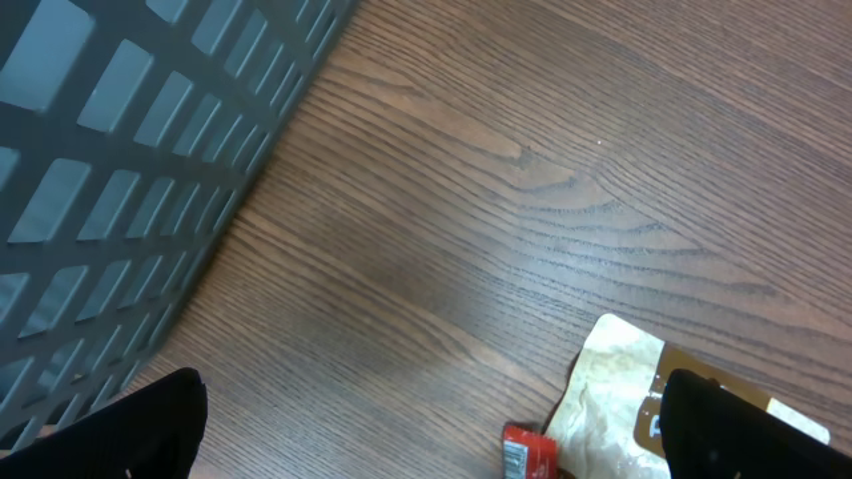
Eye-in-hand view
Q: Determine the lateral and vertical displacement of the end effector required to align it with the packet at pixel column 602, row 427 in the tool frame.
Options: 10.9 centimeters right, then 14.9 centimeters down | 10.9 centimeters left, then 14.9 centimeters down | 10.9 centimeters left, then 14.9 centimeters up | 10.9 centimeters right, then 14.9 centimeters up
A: 10.9 centimeters right, then 14.9 centimeters down
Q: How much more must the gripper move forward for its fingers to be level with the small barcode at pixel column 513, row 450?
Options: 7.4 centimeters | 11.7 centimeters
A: 11.7 centimeters
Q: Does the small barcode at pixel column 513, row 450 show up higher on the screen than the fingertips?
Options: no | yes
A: no
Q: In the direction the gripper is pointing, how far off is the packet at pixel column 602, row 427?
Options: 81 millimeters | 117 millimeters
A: 117 millimeters
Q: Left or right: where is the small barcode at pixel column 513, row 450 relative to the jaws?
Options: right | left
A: right
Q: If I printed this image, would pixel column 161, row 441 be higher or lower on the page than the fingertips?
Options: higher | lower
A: lower
